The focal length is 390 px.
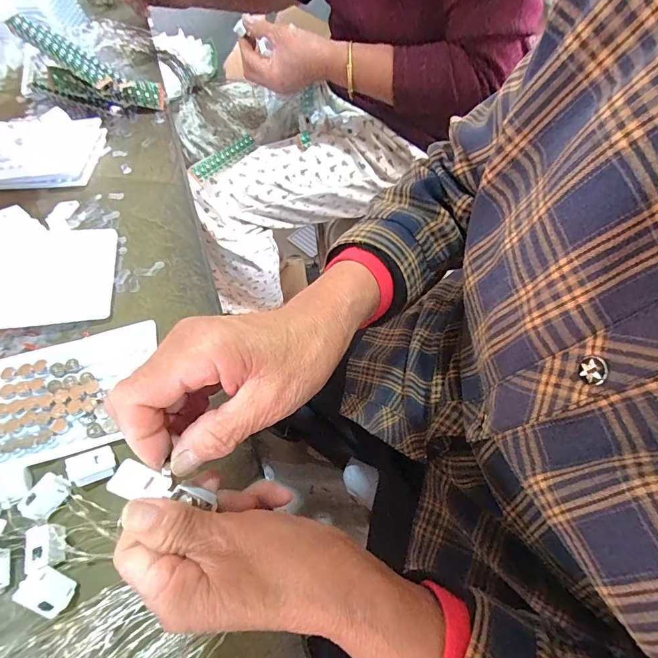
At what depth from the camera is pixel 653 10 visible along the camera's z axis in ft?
0.545

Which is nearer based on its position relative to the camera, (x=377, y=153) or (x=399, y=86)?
(x=399, y=86)

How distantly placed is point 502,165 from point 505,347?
109mm

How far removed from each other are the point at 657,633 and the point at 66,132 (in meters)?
0.643

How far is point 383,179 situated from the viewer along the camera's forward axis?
2.162 ft

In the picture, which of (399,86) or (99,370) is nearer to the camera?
(99,370)

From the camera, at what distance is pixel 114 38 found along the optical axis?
54.2 centimetres

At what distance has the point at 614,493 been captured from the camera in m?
0.159

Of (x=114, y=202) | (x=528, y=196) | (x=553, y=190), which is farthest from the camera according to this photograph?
(x=114, y=202)

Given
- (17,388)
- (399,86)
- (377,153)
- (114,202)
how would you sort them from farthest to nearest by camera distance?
(377,153), (399,86), (114,202), (17,388)

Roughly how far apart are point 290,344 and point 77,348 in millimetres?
219

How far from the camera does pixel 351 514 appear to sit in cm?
88.9

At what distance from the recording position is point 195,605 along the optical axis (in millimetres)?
171

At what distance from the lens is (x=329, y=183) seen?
64.4 cm

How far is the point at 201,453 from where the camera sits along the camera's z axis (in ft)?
0.653

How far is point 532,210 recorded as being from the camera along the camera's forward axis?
21.1 cm

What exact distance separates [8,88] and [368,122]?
50.9cm

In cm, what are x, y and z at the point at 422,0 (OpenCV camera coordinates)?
(12.1, -41.7, 51.3)

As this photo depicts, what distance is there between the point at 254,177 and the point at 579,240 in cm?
54.0

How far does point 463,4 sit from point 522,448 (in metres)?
0.513

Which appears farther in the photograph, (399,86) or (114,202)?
(399,86)

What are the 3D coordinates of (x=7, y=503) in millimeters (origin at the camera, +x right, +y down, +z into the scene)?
(-212, 116, 262)

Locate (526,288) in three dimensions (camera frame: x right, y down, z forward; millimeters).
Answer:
(110, -22, 211)
